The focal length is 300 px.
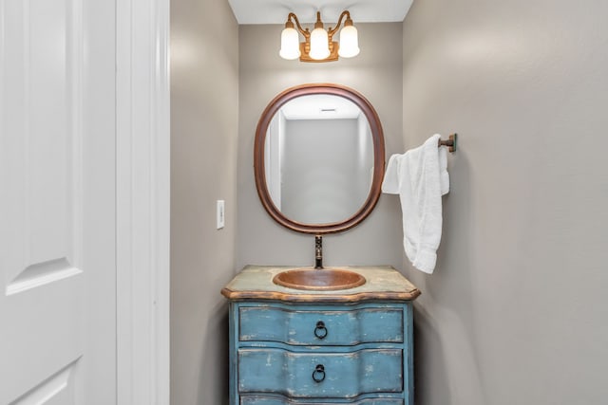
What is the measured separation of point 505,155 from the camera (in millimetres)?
793

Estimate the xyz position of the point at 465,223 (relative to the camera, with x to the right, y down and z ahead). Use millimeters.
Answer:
(537, 69, 999)

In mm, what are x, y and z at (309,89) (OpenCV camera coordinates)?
(29, -636, 1696)

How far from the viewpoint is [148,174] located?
2.44 feet

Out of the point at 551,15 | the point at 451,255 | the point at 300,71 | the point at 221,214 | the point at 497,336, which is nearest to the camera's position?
the point at 551,15

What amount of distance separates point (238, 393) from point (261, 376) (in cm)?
12

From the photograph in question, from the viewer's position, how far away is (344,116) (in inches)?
67.5

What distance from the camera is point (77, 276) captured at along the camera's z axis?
2.10ft

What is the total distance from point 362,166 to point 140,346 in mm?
1347

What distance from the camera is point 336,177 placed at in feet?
5.66

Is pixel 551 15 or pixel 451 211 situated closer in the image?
pixel 551 15

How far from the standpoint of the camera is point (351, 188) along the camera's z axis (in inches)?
67.7

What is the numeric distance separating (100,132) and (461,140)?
1.06 meters

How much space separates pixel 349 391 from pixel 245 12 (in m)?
1.87

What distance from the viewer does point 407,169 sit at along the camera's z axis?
4.07 feet

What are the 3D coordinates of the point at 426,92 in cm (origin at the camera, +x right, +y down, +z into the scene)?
(55, -49, 135)

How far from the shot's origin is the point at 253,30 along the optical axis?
1.69 m

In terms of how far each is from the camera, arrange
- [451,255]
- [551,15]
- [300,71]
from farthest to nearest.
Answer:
[300,71] → [451,255] → [551,15]

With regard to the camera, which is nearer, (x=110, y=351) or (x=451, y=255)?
(x=110, y=351)

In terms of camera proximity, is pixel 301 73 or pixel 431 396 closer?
pixel 431 396

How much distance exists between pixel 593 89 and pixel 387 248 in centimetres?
126

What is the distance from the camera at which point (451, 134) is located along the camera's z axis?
1102mm

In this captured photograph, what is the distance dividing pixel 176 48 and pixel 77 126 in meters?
0.41
